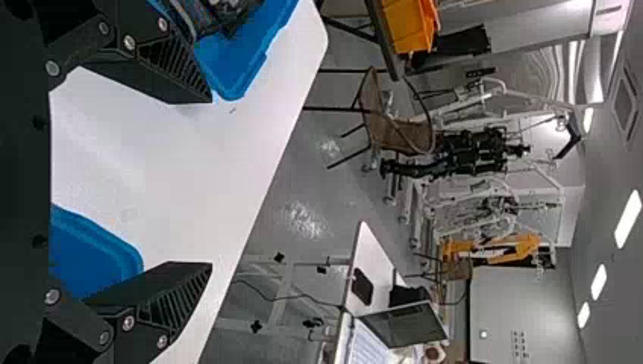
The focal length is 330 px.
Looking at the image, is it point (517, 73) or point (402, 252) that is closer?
point (402, 252)

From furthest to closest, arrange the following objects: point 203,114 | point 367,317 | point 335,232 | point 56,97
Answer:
point 335,232, point 367,317, point 203,114, point 56,97

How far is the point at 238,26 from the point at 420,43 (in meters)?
1.14

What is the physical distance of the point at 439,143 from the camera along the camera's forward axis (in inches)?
122.97

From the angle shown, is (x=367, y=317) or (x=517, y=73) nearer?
(x=367, y=317)

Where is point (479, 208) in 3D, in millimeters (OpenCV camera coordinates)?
(1921, 348, 4097)

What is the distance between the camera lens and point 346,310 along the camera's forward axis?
97.1 centimetres

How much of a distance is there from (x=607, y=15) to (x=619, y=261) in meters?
3.29

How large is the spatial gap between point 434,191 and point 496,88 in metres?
2.07

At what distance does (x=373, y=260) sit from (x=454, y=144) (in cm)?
219.7

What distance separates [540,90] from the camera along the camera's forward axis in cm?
465.2

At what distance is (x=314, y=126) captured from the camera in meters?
2.37

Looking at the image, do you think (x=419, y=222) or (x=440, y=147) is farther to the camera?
(x=419, y=222)

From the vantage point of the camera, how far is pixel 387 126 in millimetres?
2113

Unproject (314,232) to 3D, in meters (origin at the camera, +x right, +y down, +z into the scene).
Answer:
(-0.078, 0.356, 2.250)

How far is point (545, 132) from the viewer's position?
431.1cm

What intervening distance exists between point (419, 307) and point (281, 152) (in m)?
0.65

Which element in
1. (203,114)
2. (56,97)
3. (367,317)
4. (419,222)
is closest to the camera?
(56,97)

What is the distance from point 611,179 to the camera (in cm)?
471.3

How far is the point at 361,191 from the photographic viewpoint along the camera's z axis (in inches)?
118.93

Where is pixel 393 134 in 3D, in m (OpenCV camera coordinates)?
(0.429, -0.296, 2.096)

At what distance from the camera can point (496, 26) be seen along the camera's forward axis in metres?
4.42

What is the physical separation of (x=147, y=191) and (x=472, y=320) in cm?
767.2
